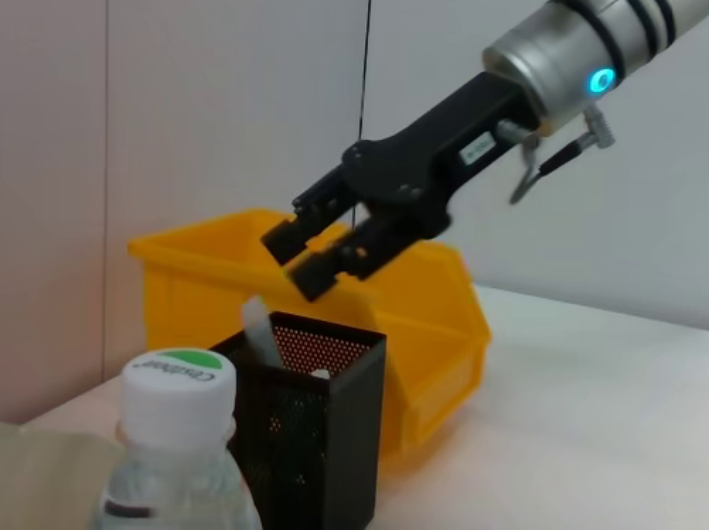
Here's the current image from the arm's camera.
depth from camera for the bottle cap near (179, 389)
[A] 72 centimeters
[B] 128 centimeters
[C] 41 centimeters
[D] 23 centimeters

D

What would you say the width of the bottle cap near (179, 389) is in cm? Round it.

3 centimeters

